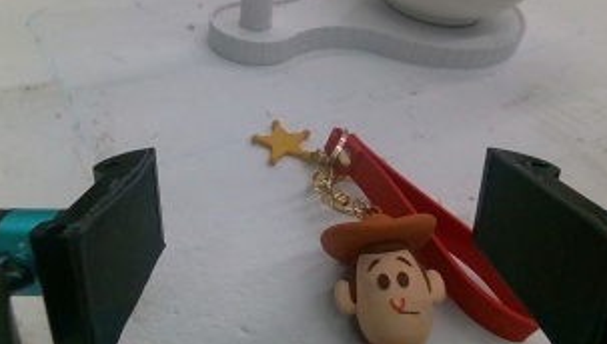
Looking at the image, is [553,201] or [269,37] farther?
[269,37]

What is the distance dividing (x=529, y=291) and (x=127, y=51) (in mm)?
245

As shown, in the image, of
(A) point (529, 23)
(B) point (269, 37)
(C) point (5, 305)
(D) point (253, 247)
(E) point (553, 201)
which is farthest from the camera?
(A) point (529, 23)

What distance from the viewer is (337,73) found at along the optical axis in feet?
0.891

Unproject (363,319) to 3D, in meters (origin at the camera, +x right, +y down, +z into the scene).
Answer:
(0.019, 0.048, 0.142)

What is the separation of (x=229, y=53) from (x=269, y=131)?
0.230 feet

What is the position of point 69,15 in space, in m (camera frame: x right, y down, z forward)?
(-0.154, -0.103, 0.275)

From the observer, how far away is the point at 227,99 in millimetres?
236

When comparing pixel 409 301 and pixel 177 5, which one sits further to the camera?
pixel 177 5

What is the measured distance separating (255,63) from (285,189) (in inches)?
4.04

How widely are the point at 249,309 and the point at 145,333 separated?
35 mm

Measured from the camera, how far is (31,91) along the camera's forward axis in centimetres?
21.7

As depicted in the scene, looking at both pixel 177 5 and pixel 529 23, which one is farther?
pixel 529 23

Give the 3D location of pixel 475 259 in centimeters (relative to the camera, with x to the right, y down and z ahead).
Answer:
(6.8, 3.5, 17.6)

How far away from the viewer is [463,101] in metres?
0.270

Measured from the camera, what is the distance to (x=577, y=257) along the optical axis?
77 millimetres

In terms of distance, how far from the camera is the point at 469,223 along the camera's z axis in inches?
7.78

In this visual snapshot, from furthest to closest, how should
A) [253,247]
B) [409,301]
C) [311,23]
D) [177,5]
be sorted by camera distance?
[177,5], [311,23], [253,247], [409,301]

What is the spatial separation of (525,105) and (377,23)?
109 mm

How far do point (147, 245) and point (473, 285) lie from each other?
121 mm

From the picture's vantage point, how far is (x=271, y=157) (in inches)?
8.16

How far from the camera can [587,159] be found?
247 millimetres

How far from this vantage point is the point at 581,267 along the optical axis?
76 mm
